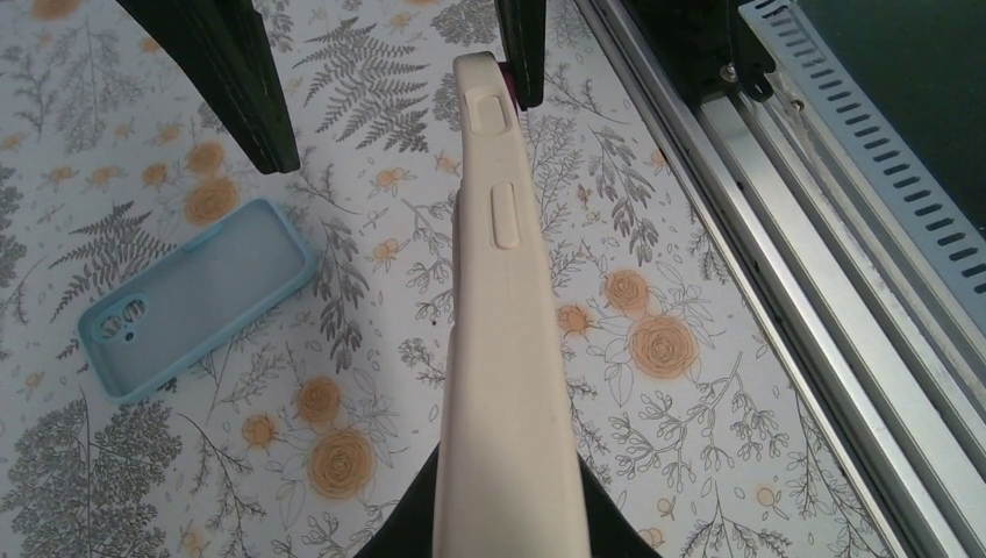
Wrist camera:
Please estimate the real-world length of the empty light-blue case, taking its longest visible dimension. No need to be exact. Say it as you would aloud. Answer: Sixteen centimetres
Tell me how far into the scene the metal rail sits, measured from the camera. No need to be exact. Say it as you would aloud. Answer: Thirty-three centimetres
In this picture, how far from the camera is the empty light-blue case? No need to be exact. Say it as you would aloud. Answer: Thirty-four centimetres
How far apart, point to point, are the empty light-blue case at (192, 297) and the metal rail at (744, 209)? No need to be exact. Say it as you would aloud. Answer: Thirty-seven centimetres
